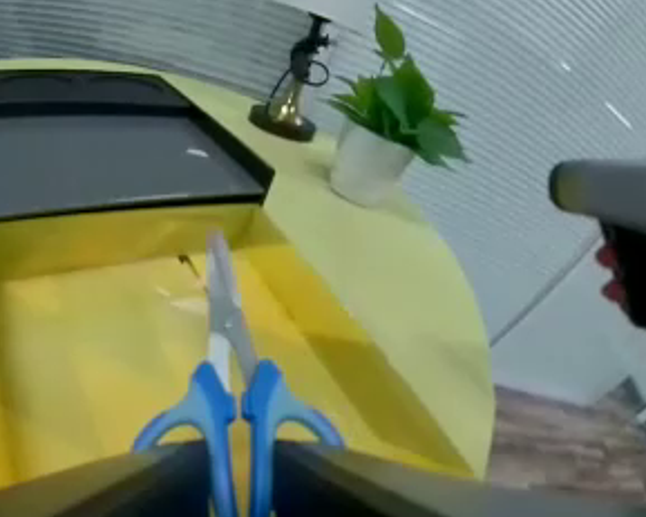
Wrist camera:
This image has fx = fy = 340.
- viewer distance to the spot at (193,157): 26.1 cm.
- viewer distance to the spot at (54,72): 25.2 cm.
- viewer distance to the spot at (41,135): 19.6 cm.
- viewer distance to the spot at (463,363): 31.3 cm.
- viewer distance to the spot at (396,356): 27.8 cm.
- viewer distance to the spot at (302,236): 35.5 cm.
